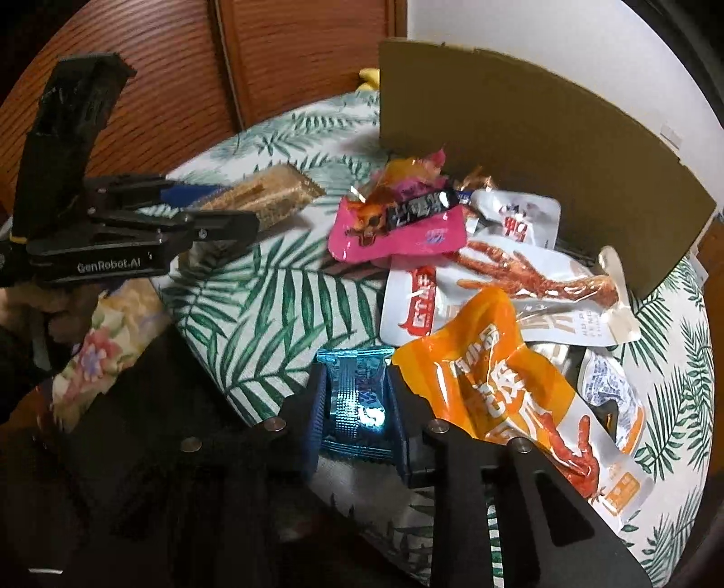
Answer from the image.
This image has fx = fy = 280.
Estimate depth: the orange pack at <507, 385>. 0.106 meters.
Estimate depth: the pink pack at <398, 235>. 0.156 meters.
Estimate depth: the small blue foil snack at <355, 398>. 0.111 meters.
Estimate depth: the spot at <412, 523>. 0.088 meters.
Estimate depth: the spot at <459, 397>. 0.113 meters.
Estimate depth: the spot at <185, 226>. 0.121 meters.
